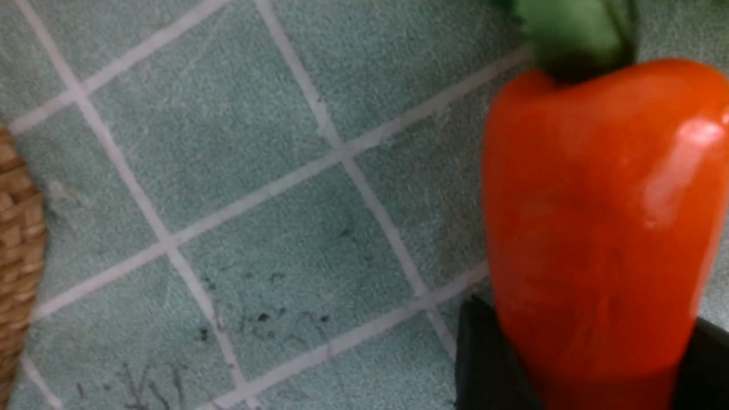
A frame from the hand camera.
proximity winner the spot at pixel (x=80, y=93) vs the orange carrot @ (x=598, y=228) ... orange carrot @ (x=598, y=228)
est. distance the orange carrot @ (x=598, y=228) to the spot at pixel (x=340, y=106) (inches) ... 2.5
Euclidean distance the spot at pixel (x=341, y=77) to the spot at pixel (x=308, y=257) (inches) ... 1.7
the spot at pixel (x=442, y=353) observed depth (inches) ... 5.0
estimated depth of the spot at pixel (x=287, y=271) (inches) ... 5.0
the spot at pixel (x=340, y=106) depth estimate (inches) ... 4.7
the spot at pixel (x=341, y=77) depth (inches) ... 4.7
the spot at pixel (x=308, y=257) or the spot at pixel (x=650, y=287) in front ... spot at pixel (x=650, y=287)
